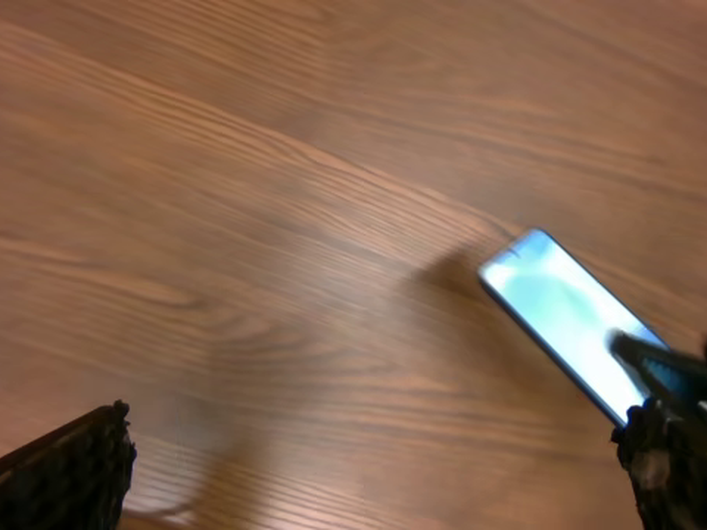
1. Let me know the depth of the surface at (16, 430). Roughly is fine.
39 centimetres
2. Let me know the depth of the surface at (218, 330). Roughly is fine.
42 centimetres
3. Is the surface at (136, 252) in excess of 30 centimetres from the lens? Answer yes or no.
yes
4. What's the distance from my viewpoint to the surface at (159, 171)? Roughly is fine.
42 centimetres
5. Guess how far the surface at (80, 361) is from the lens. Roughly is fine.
40 centimetres
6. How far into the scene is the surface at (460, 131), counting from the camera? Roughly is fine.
45 centimetres
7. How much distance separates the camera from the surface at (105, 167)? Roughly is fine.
41 centimetres
